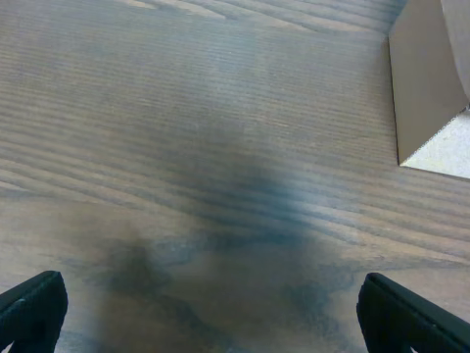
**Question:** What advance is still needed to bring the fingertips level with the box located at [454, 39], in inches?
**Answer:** 4

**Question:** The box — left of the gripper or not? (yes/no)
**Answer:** No.

